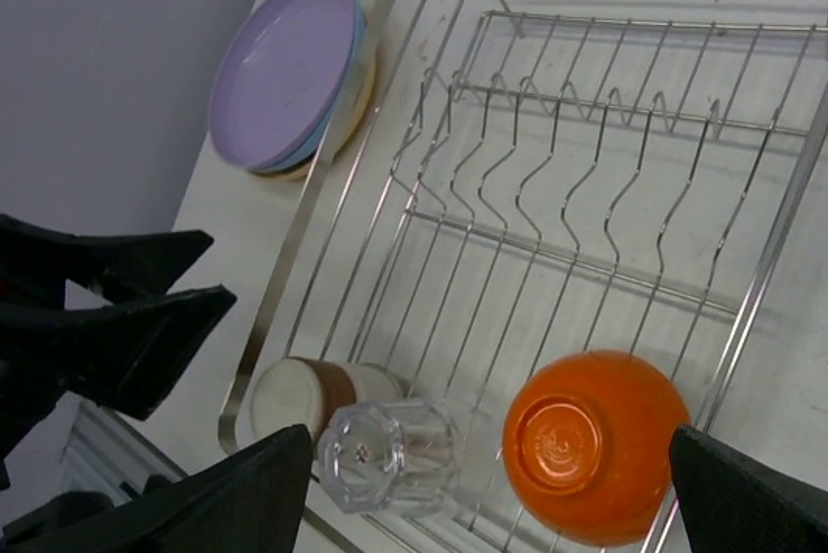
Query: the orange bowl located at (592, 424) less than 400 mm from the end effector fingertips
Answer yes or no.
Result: yes
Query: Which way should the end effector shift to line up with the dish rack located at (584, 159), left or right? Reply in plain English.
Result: Relative to my fingers, the dish rack located at (584, 159) is on my right.
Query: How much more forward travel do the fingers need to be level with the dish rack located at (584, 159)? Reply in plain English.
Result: The approach-axis offset between the TCP and the dish rack located at (584, 159) is 297 mm.
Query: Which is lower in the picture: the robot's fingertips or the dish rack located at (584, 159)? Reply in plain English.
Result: The robot's fingertips are lower in the picture.
